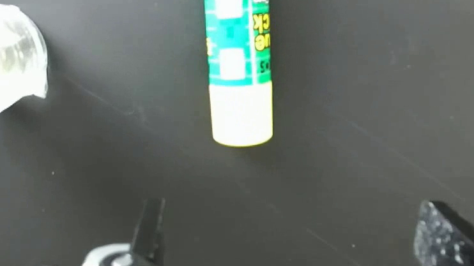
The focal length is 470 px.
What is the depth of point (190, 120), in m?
0.26
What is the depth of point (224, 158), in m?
0.27
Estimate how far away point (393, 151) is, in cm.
25.9
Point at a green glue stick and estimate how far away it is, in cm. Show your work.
Position in the image: (239, 100)
Edge pixels: (206, 40), (269, 38)
Apparent span = sqrt((269 - 206)^2 + (40 - 38)^2) = 63 px
Actual span: about 2.9 cm
Distance = focal length * actual span / apparent span = 470 * 2.9 / 63 = 21.6 cm
